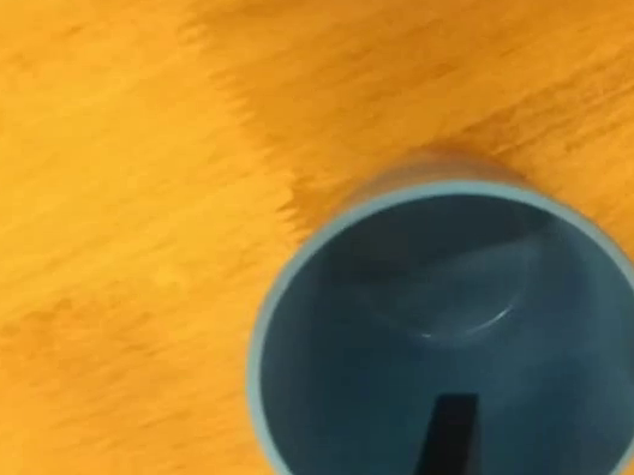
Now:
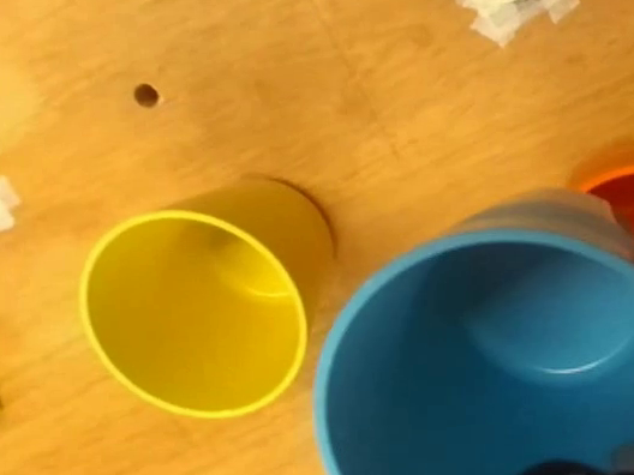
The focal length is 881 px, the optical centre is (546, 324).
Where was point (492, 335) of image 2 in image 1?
moved
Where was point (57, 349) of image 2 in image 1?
out of view
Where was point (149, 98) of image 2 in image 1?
out of view
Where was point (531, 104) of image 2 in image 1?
out of view
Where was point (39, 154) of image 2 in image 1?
out of view
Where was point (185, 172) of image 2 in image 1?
out of view
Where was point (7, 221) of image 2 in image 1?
out of view
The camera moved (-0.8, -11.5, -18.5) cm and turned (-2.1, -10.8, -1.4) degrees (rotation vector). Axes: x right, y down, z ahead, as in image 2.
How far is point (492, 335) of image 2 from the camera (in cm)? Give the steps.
Same point in image 1: it moved, so can't triangulate
Estimated depth ~ 24.8 cm
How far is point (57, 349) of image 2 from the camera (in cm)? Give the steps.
Same point in image 1: out of view, so can't triangulate
Estimated depth ~ 40.3 cm
